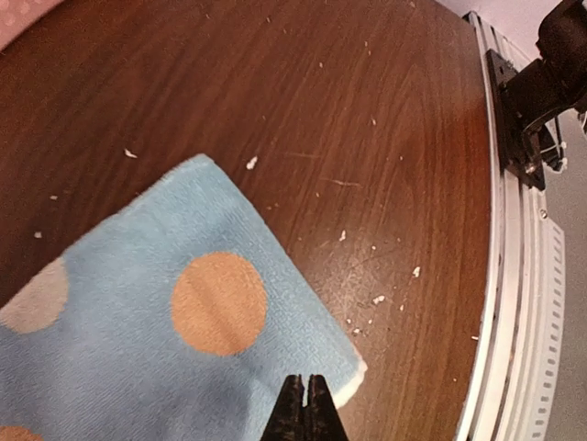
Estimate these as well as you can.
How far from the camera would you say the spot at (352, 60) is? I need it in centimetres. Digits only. 21.8
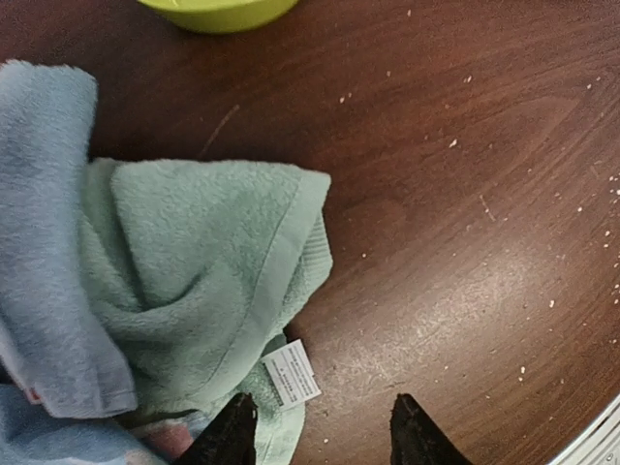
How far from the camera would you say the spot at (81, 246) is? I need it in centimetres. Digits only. 10.0
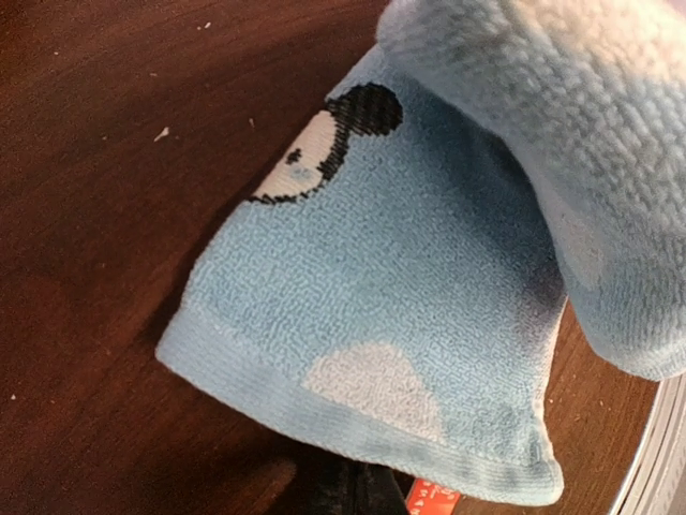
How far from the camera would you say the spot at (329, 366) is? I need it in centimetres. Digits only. 8.7
